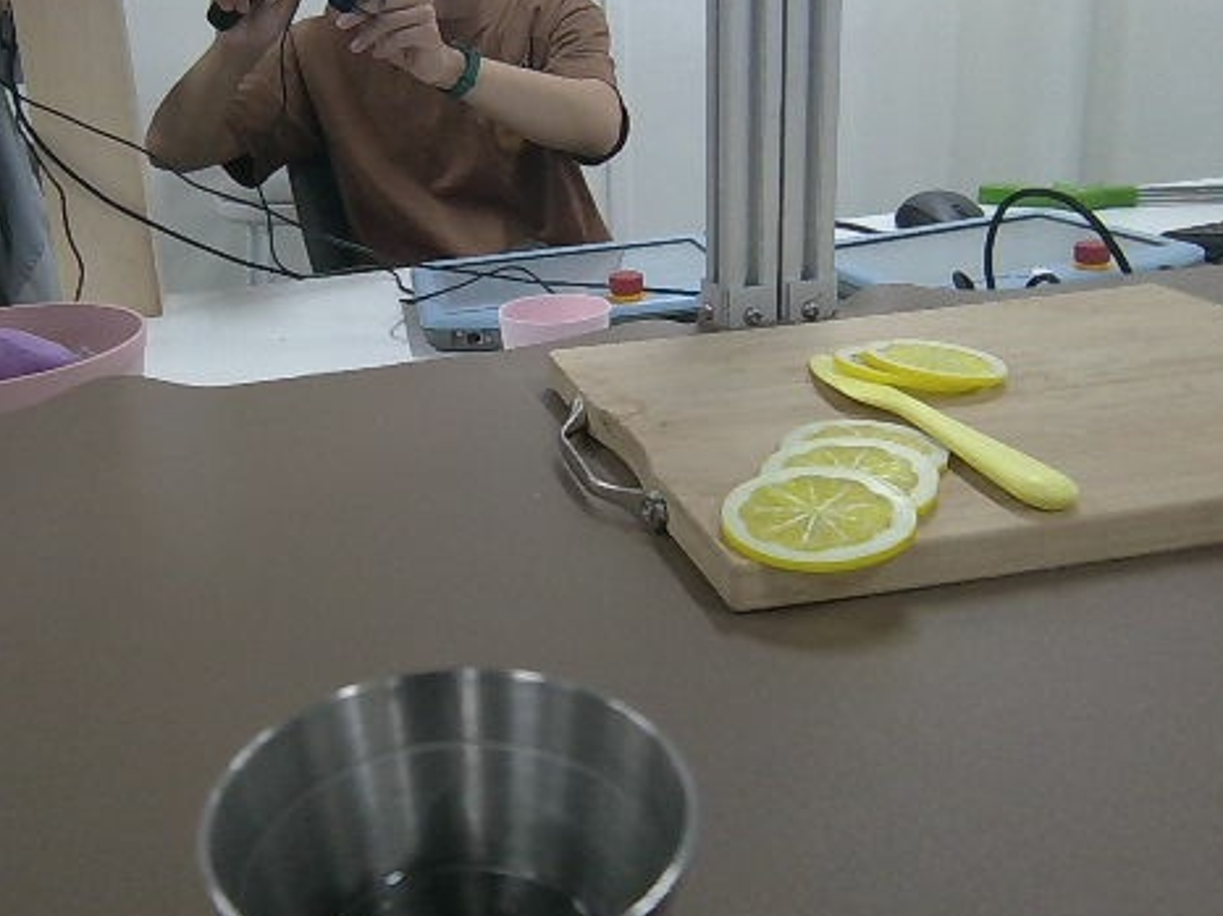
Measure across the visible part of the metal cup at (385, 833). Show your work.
Actual size ≈ 8.7 cm
Edge pixels: (200, 833), (694, 833)
Apparent size = 694 - 200 = 494 px
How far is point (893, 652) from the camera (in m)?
0.35
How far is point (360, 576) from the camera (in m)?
0.41
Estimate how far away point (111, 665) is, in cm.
37.0
